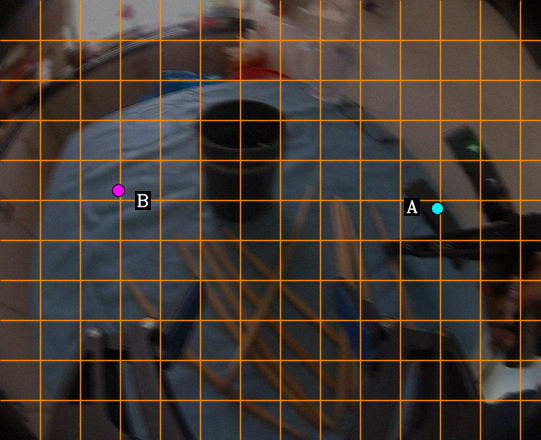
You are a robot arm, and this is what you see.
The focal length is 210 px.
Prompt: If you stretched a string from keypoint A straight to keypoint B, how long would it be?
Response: 48.0 cm

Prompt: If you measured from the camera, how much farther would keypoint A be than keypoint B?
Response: 3.4 cm

